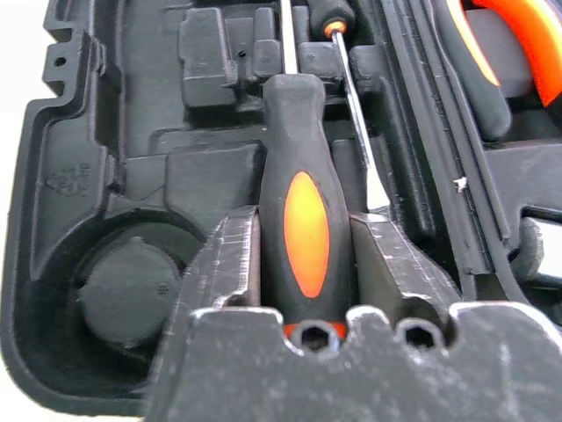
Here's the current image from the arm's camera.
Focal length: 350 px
> Need depth of the case wall at (68, 180) from the camera. Report lengths in centimeters. No need to be exact.
12 centimeters
> Find the distance between the screwdriver at (304, 237) and the camera. Report lengths in centimeters. No need to be exact.
8 centimeters
> When you look at this picture and think about how far things are from the camera, which would you say is nearer, point (365, 259) or point (337, 75)?
point (365, 259)
> Point (505, 27) — depth in centimeters? No need to be exact.
15 centimeters
> Quick one: depth of point (183, 117) in centimeters? No need to be exact.
15 centimeters
> the depth at point (218, 187) in centimeters? No need to be exact.
12 centimeters
> Depth of point (530, 41) from the viewer in centimeters? No need to be exact.
15 centimeters
